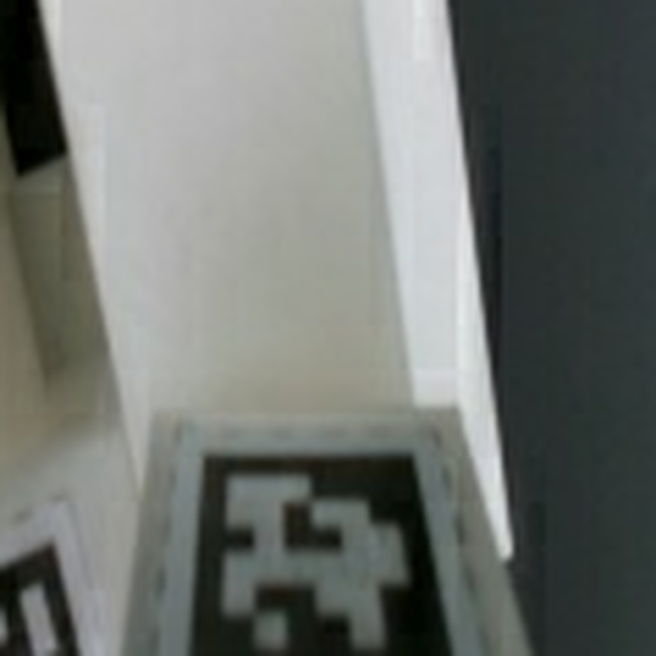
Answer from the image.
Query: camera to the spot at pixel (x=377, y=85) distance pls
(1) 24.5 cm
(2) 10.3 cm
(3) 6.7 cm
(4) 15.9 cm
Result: 4
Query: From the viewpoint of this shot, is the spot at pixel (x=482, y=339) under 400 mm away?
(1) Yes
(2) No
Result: 1
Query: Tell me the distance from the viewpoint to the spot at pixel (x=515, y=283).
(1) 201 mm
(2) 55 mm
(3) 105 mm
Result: 1
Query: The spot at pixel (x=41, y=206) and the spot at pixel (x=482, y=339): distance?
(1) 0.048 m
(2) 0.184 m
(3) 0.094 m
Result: 3
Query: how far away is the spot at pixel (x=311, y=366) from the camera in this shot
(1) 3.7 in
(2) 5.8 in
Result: 1
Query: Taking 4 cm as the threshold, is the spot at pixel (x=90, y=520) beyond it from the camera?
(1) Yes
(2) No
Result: 1
